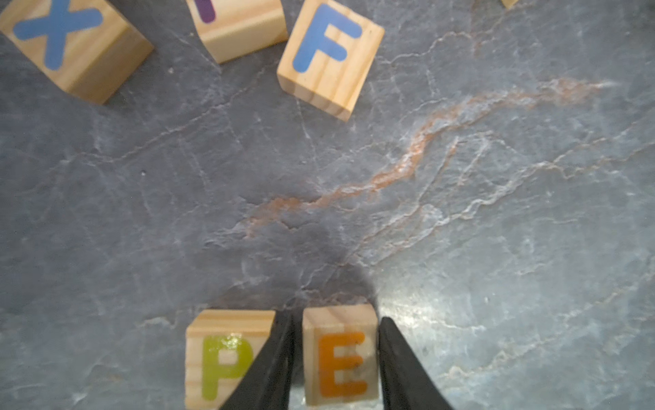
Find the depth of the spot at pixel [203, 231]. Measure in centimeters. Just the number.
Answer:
9.5
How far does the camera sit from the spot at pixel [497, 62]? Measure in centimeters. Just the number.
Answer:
10.1
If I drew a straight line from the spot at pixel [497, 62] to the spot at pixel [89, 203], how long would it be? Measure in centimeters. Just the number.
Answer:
17.9
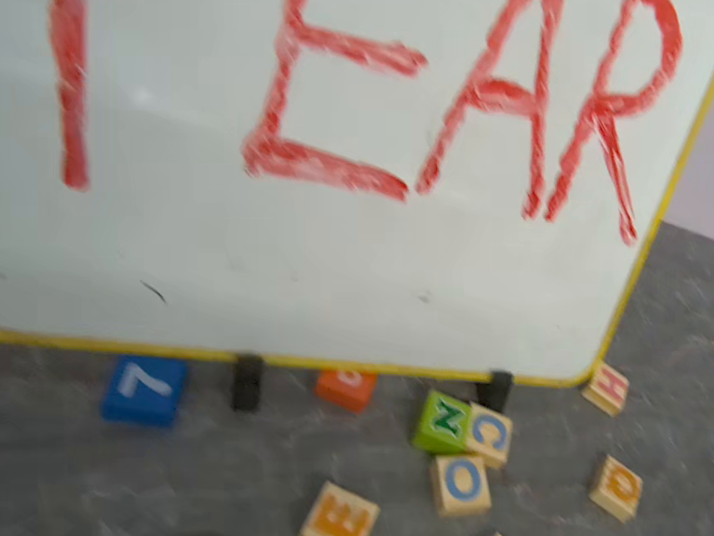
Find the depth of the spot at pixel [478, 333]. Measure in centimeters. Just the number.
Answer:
34.5
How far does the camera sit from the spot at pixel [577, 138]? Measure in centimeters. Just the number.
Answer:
29.8
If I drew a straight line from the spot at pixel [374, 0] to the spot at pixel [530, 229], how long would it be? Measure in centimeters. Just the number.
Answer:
13.4
